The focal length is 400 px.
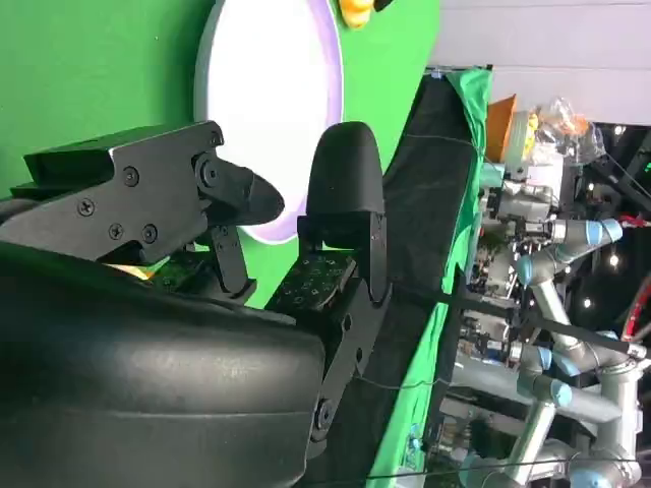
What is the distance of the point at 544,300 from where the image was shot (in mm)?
1123

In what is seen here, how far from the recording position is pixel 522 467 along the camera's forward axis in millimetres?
965

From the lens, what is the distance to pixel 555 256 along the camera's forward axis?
1105 millimetres

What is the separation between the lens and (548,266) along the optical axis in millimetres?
1104

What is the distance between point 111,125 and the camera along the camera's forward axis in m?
0.176

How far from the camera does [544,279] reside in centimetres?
111.4

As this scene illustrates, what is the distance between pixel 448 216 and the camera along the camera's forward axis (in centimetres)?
102.9
